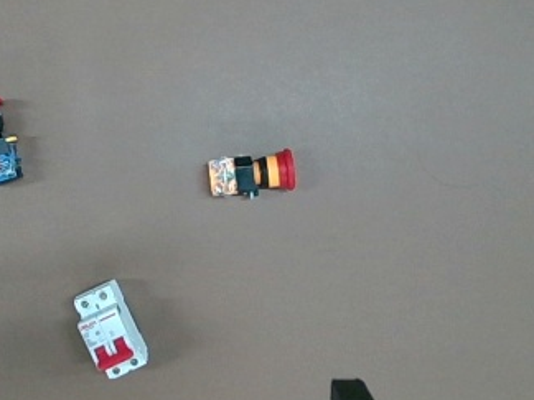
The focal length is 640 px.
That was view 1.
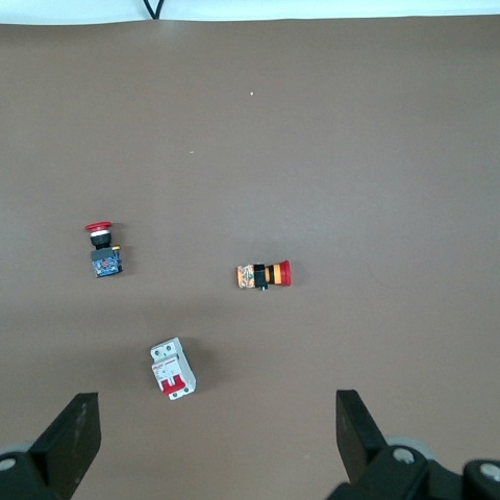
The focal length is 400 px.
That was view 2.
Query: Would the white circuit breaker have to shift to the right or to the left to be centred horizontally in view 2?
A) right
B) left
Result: A) right
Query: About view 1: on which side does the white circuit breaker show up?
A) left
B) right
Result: A) left
